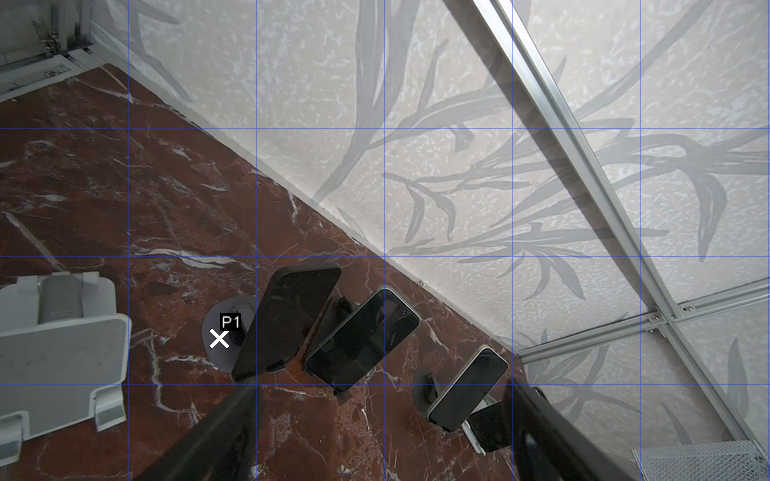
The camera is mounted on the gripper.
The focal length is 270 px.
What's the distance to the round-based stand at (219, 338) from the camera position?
approx. 0.306m

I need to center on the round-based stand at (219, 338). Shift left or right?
left

